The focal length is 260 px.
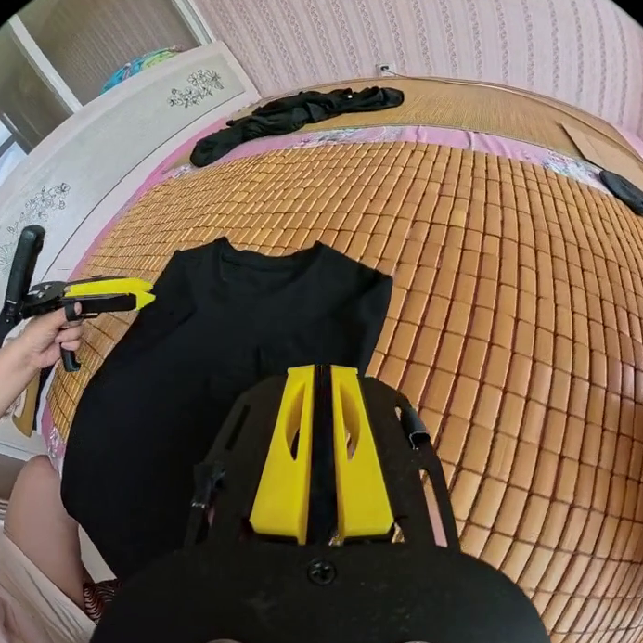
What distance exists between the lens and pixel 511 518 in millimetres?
150

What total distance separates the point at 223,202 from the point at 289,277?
1.272ft

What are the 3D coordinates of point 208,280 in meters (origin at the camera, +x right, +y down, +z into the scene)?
(-0.187, -0.072, 0.413)

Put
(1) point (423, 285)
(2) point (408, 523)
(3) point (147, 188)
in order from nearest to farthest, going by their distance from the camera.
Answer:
(2) point (408, 523) < (1) point (423, 285) < (3) point (147, 188)

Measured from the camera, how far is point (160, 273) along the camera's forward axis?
51.7cm

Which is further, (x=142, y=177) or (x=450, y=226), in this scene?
(x=142, y=177)

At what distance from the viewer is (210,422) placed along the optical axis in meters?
0.281

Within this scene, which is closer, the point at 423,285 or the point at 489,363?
the point at 489,363

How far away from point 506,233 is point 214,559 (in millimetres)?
447

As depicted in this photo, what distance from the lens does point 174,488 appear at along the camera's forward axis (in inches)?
9.52

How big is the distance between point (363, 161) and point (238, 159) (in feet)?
1.567

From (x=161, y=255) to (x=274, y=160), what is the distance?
0.395m

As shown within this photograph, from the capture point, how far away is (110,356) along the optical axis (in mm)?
402

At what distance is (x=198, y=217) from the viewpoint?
1.979ft

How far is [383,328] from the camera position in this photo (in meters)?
0.298

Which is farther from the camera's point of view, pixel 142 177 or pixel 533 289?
pixel 142 177

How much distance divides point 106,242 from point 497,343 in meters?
1.312

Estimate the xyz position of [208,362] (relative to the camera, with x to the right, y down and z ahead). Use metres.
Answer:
(-0.154, 0.051, 0.330)

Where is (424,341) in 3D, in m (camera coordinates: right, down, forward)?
(0.113, 0.020, 0.272)

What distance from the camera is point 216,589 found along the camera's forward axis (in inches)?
1.20

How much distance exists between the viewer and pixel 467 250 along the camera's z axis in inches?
12.61

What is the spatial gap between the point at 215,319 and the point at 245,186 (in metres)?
0.423

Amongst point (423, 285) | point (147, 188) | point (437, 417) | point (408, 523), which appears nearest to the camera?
point (408, 523)
